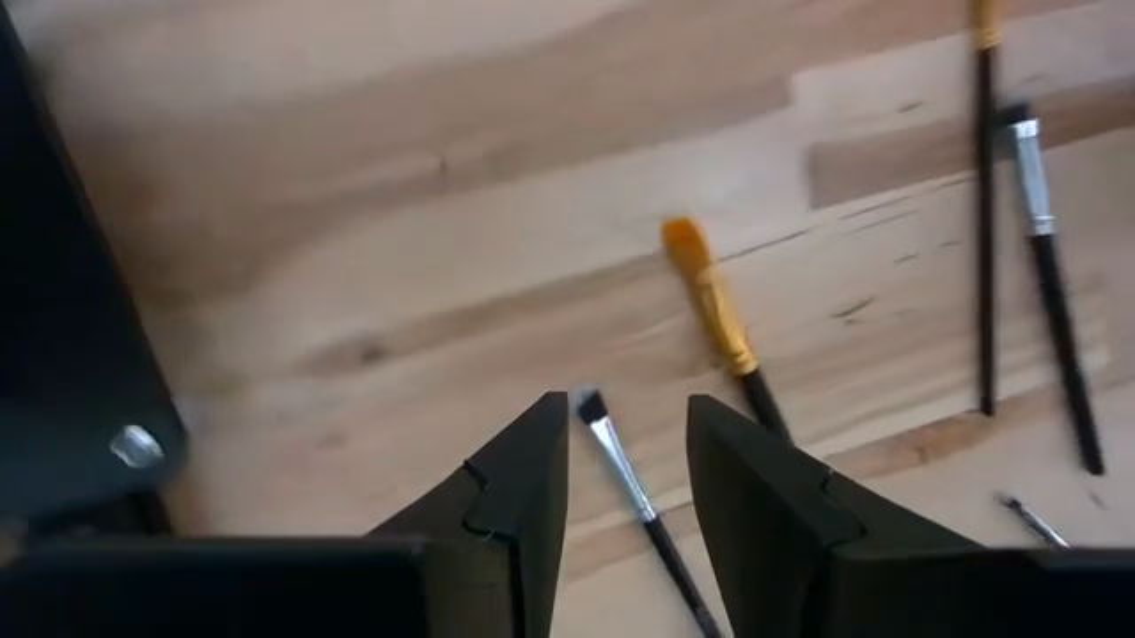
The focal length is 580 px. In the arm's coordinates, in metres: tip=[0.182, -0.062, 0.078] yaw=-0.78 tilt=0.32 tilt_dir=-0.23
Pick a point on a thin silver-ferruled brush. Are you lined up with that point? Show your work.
Thin silver-ferruled brush: at (628, 475)
Spot straight below the gripper: (533, 336)
Offset right in the picture: about 0.034 m
Offset up in the picture: about -0.053 m
Picture right, in the arm's axes = (cos(yaw), sin(yaw)) = (cos(-0.78), sin(-0.78)) = (0.711, -0.703)
Picture up, in the arm's axes = (-sin(yaw), cos(yaw)) = (0.703, 0.711)
Move = offset right * picture right + offset up * picture up = 0.034 * (0.711, -0.703) + (-0.053) * (0.703, 0.711) = (-0.013, -0.062) m
Target = tip + move = (0.182, -0.062) + (-0.013, -0.062) = (0.169, -0.124) m
Distance to move = sqrt((-0.013)^2 + (-0.062)^2) = 0.063 m
Lined up (within 0.02 m)? 0.063 >= 0.02, so no
